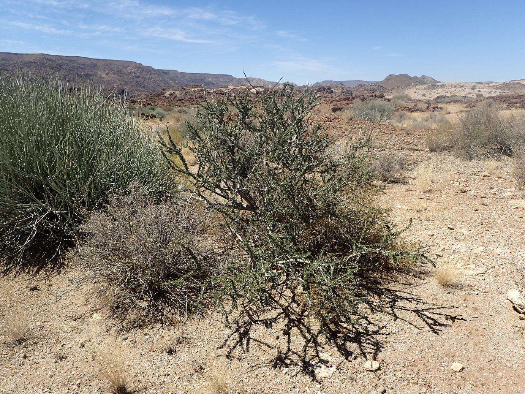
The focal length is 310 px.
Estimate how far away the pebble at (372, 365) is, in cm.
235.0
